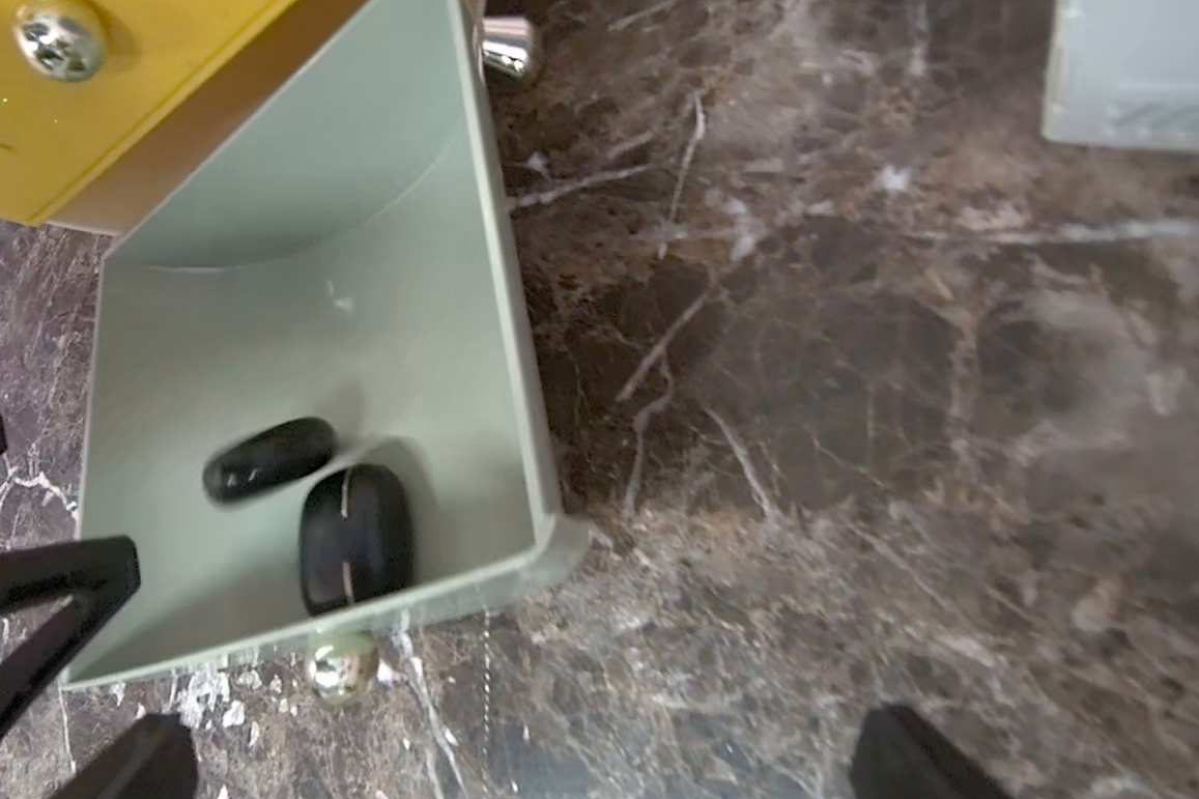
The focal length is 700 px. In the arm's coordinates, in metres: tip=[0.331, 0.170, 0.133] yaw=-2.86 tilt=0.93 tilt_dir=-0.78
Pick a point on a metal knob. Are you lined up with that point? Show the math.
Metal knob: at (56, 25)
Where the gripper would land, going straight down: (757, 681)
Gap right in the picture: about -0.132 m
Gap up in the picture: about 0.157 m
Picture right, in the arm's axes = (cos(yaw), sin(yaw)) = (cos(-2.86), sin(-2.86)) = (-0.961, -0.278)
Picture up, in the arm's axes = (-sin(yaw), cos(yaw)) = (0.278, -0.961)
Move = gap right * picture right + gap up * picture up = -0.132 * (-0.961, -0.278) + 0.157 * (0.278, -0.961) = (0.170, -0.114) m
Target = tip + move = (0.331, 0.170) + (0.170, -0.114) = (0.501, 0.056) m
Distance to move = sqrt(0.170^2 + (-0.114)^2) = 0.205 m
Lined up (within 0.02 m)? 0.205 >= 0.02, so no
